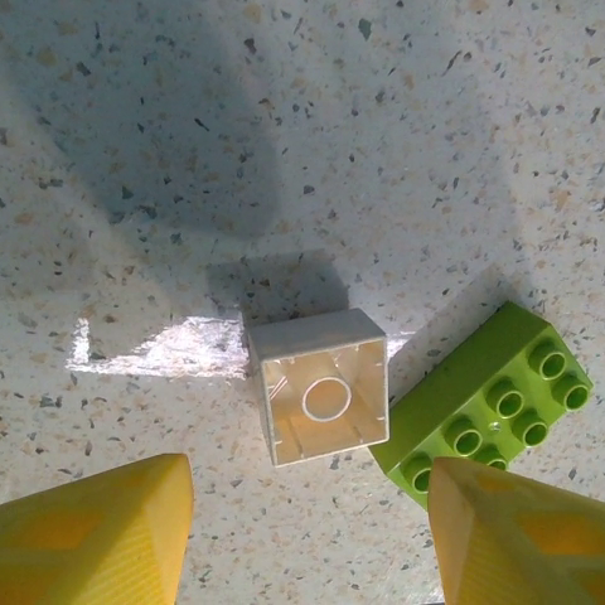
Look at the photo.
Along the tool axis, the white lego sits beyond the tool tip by 0.031 meters.
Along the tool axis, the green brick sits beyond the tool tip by 0.045 meters.
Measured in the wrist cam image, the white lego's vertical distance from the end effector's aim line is 0.006 meters up.
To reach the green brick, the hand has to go right.
